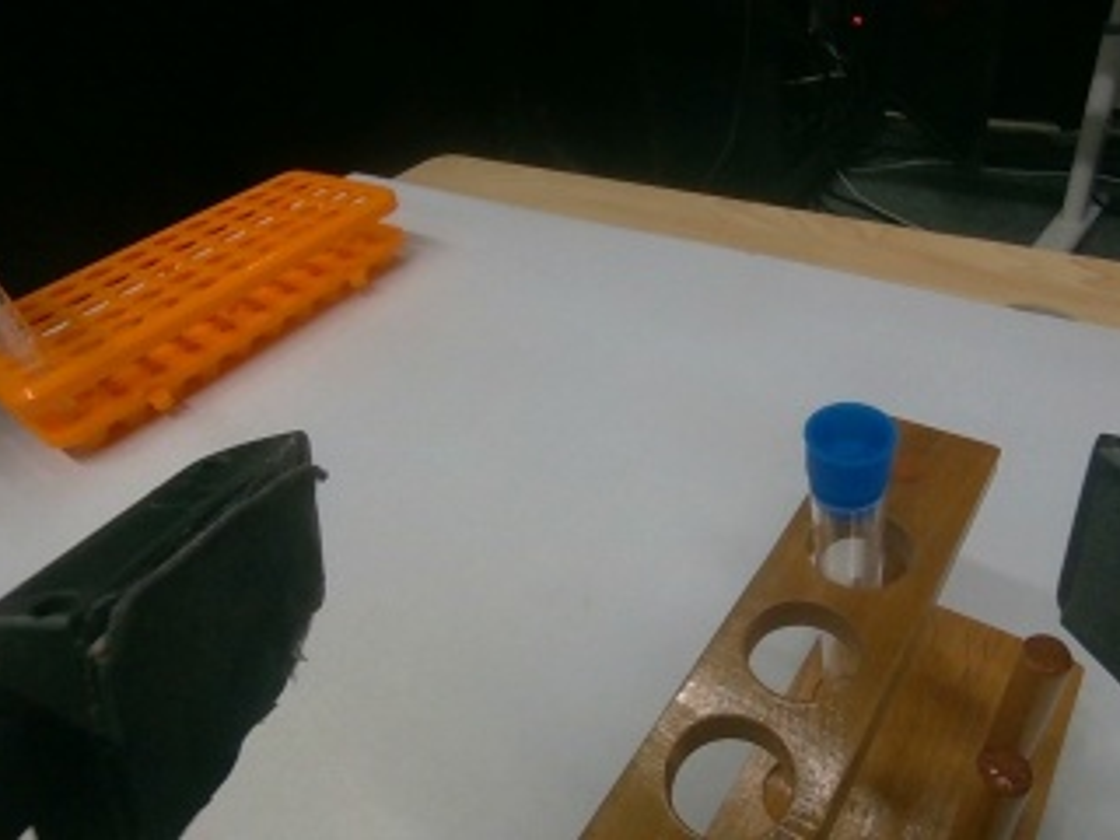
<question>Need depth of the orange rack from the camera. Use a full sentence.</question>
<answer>The depth of the orange rack is 40.2 centimetres.</answer>
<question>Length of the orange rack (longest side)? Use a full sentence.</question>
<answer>The physical length of the orange rack comes to roughly 22.9 centimetres.</answer>
